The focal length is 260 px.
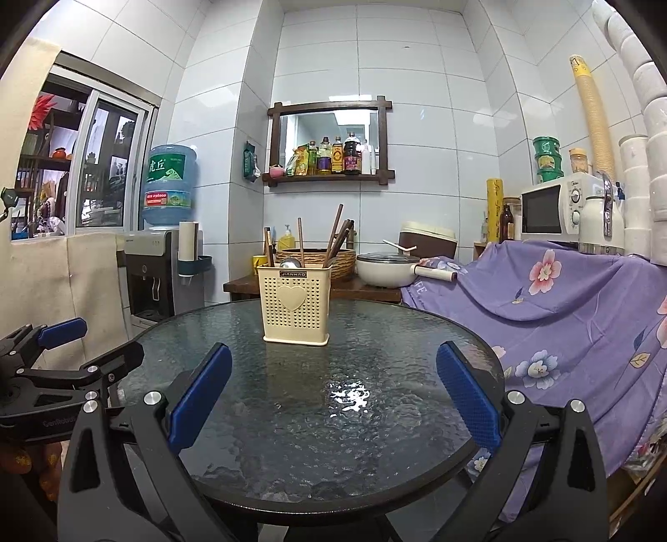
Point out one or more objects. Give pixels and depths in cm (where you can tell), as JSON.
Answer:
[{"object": "white pot", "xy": [386, 269], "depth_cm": 100.9}, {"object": "microwave", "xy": [555, 211]}, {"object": "purple flowered cloth", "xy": [563, 309]}]

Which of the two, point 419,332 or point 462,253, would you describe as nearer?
point 419,332

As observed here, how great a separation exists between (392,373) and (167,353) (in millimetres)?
414

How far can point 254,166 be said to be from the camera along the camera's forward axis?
48.92 inches

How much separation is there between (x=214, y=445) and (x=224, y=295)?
106.7 centimetres

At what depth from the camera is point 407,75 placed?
1276 millimetres

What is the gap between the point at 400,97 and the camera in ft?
4.295

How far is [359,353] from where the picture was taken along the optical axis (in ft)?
1.529

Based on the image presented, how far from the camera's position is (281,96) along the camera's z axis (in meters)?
1.420

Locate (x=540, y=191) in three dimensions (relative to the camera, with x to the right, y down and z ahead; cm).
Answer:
(86.1, -32.5, 77.4)

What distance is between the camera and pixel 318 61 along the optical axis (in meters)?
1.346

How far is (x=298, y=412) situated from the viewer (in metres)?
0.288

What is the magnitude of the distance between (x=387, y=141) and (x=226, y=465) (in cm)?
154.9

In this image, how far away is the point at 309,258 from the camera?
3.497 feet

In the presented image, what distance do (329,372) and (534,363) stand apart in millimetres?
549

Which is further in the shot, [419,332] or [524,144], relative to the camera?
[524,144]

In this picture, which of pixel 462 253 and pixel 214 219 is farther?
pixel 462 253

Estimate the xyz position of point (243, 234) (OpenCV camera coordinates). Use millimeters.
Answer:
(-478, -182, 1297)
